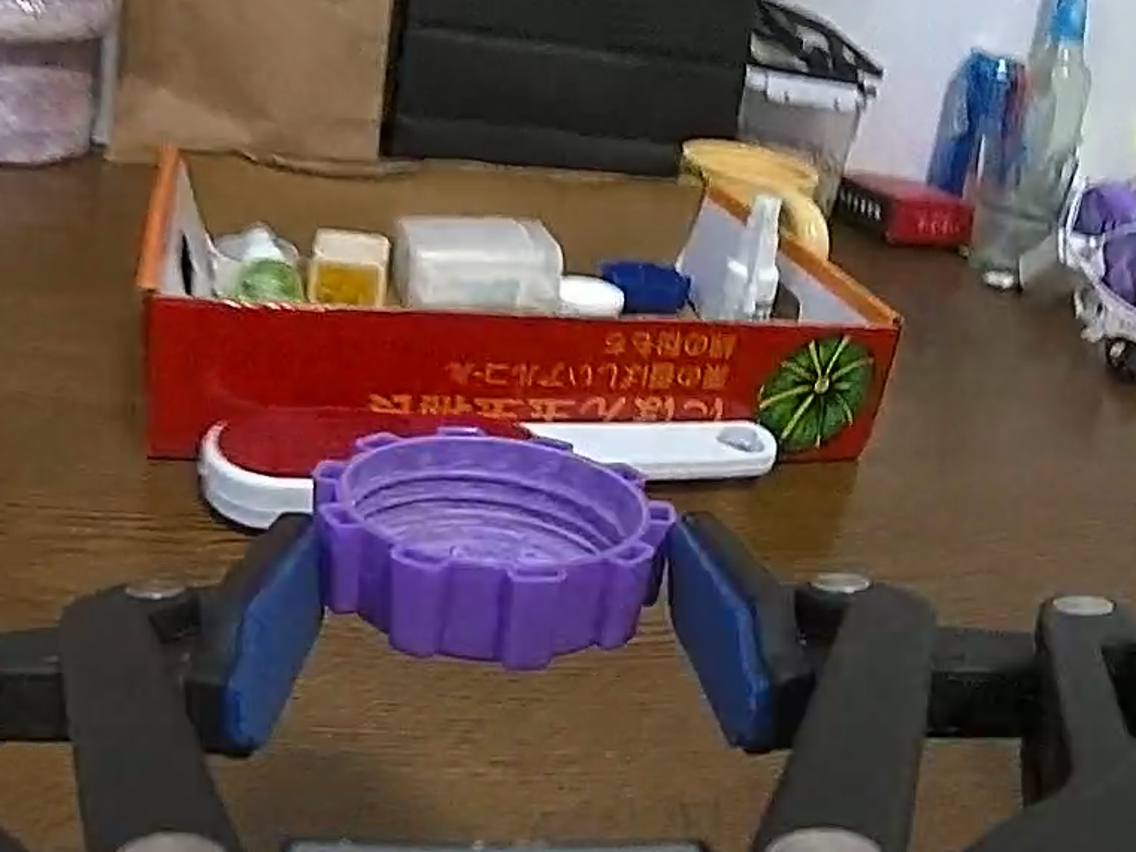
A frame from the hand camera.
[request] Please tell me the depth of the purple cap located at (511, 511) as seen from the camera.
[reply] 6.3 in
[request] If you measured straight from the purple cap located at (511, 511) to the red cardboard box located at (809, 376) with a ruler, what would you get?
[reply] 13.7 in
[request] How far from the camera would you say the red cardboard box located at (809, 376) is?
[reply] 18.9 in
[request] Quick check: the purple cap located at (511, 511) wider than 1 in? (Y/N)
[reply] Y
